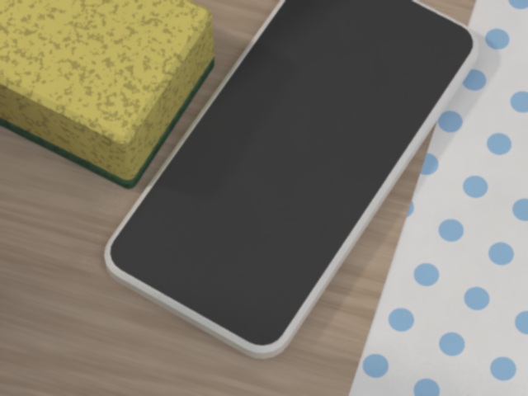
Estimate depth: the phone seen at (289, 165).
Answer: 84.2 centimeters
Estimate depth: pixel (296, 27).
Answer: 86.7 centimeters
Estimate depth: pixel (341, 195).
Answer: 83.7 centimeters
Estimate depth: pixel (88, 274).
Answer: 83.3 centimeters
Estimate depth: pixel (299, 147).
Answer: 84.5 centimeters
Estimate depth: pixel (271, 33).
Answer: 86.6 centimeters
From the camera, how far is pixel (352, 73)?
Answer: 85.9 centimeters
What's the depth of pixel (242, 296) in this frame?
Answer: 81.9 centimeters
